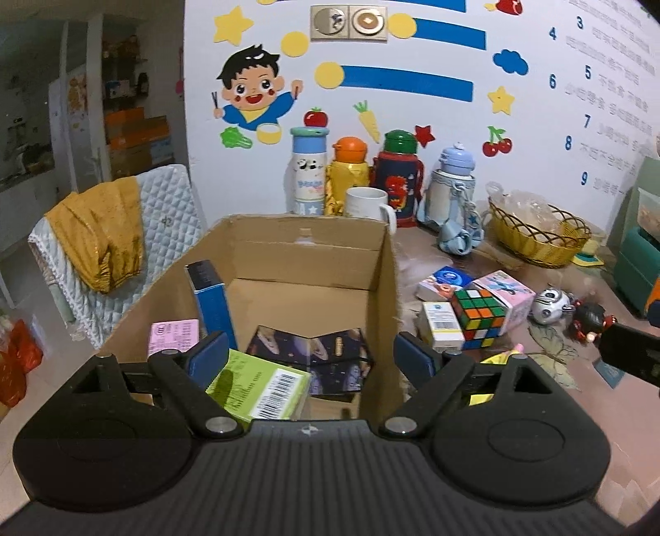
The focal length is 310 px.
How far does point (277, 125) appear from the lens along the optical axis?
67.3 centimetres

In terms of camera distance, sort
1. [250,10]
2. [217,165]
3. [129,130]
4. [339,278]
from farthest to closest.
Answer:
[129,130] > [217,165] > [250,10] > [339,278]

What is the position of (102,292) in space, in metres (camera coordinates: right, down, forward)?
(-0.388, 0.060, 0.453)

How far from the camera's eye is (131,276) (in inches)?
19.67

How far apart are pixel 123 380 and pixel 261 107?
710 millimetres

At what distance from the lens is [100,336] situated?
17.22 inches

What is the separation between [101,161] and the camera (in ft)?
7.566

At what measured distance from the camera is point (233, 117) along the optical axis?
678 millimetres

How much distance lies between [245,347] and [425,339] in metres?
0.199

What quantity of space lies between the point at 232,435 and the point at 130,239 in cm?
54.7

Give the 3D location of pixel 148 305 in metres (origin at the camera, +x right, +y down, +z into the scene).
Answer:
(-0.149, 0.040, 0.239)

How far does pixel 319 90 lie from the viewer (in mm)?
615

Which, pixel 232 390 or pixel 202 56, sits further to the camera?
pixel 202 56

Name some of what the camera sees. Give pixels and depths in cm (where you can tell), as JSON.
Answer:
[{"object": "dark starry box", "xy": [330, 359], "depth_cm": 26.1}, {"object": "green barcoded box", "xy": [264, 384], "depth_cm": 17.6}, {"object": "open cardboard box", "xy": [384, 289]}, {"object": "upright blue box", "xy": [210, 297], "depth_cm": 24.3}, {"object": "pink box", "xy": [173, 334], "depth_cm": 23.2}]

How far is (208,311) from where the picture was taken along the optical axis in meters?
0.246

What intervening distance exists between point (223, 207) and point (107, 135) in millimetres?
2477

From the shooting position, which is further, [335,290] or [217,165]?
[217,165]

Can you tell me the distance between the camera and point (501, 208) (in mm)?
509
